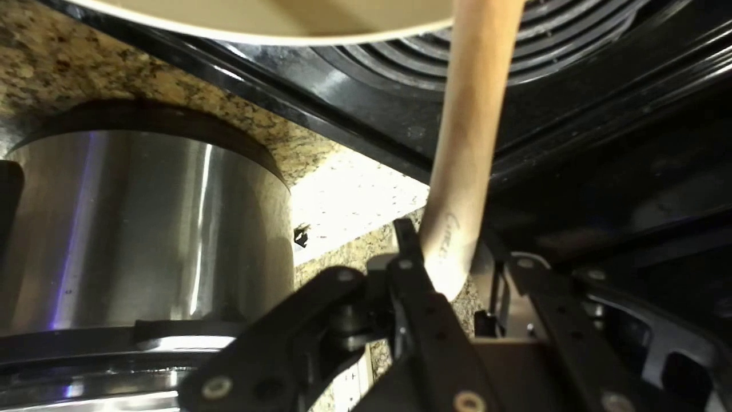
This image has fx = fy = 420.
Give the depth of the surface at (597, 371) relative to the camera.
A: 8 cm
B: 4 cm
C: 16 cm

A

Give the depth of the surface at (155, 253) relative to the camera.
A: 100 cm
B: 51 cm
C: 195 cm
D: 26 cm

D

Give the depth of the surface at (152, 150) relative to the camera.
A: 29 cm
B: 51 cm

A

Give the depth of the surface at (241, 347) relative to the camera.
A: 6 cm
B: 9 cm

B

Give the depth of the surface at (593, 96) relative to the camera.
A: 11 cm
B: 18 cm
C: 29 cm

C

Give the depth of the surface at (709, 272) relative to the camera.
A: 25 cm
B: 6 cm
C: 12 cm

A

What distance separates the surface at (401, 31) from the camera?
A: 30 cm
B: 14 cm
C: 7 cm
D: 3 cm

B

